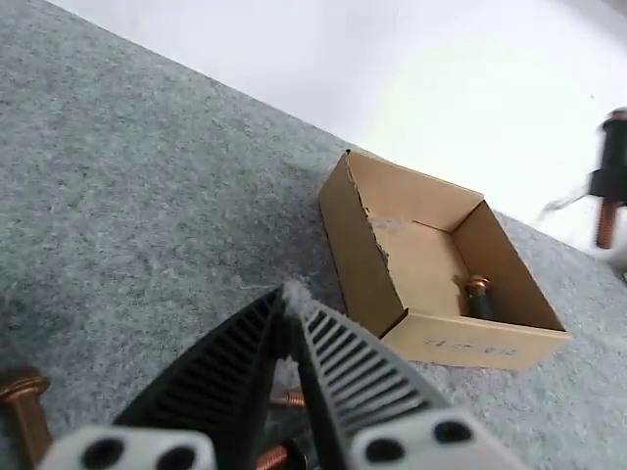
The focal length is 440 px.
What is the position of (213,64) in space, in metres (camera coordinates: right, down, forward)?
(-0.100, -0.168, 0.439)

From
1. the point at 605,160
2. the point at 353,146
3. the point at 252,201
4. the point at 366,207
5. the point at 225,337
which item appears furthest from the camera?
the point at 353,146

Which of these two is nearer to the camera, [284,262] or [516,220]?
[284,262]

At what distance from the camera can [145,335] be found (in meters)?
0.219

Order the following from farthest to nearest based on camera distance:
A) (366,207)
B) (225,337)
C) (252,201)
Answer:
(366,207) → (252,201) → (225,337)

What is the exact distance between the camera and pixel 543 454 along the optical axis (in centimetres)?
29.2

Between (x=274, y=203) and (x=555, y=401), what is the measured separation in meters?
0.264

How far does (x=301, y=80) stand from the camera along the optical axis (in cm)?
45.1

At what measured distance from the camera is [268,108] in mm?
458

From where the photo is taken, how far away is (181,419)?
0.081 meters

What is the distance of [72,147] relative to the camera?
0.285 meters

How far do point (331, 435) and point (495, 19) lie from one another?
0.444 m

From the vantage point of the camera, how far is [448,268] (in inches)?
15.60

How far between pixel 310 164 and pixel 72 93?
0.654 ft

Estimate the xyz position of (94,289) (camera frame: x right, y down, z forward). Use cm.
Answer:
(-11.1, 2.8, 22.4)

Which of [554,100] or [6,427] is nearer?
[6,427]

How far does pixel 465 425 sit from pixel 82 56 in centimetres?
40.1

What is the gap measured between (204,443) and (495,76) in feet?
1.545

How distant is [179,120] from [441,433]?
341mm

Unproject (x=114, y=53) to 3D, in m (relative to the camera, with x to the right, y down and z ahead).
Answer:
(-0.175, -0.158, 0.388)

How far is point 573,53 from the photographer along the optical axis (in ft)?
1.427

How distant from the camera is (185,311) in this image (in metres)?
0.239

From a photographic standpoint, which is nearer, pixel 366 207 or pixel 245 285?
pixel 245 285
